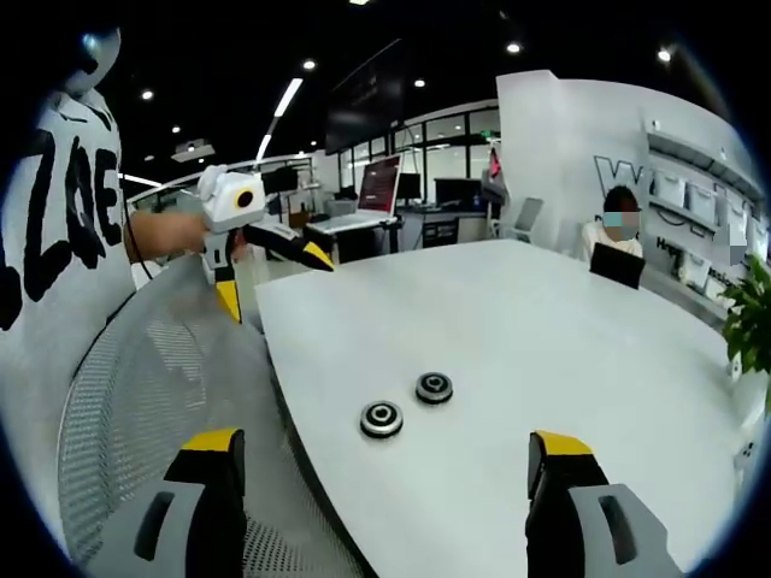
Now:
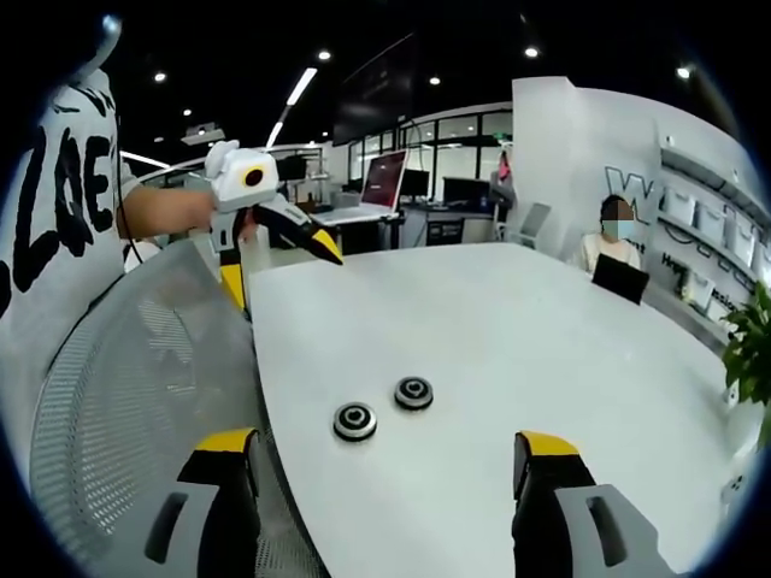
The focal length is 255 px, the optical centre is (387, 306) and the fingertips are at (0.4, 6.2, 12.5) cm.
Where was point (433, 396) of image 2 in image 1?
[452, 390]
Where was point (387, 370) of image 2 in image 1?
[400, 368]
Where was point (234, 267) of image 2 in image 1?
[229, 283]
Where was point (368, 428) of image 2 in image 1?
[395, 425]
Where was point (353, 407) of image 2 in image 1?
[379, 405]
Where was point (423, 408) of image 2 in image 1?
[444, 402]
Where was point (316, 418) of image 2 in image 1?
[341, 417]
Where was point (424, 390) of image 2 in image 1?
[444, 384]
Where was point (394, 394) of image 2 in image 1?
[415, 390]
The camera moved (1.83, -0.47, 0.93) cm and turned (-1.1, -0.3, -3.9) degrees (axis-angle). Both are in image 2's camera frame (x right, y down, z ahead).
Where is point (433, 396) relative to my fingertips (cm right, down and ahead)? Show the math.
Match in image 1: (452, 390)
Lens distortion: too large to triangulate
Estimated depth ~ 26.6 cm
Right of the camera ~ 5.0 cm
Down from the camera ~ 10.0 cm
From the fingertips = (right, down, depth) - fingertips = (5.0, 10.0, 26.6) - (0.4, 6.2, 12.5) = (4.6, 3.8, 14.1) cm
Would closing now pinch that exact spot? no
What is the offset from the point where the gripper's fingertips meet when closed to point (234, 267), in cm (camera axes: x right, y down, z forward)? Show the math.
Match in image 1: (229, 283)
Lens distortion: too large to triangulate
Estimated depth ~ 25.3 cm
Right of the camera ~ -17.7 cm
Down from the camera ~ -4.4 cm
From the fingertips = (right, down, depth) - fingertips = (-17.7, -4.4, 25.3) - (0.4, 6.2, 12.5) = (-18.1, -10.6, 12.8) cm
Would closing now pinch that exact spot? no
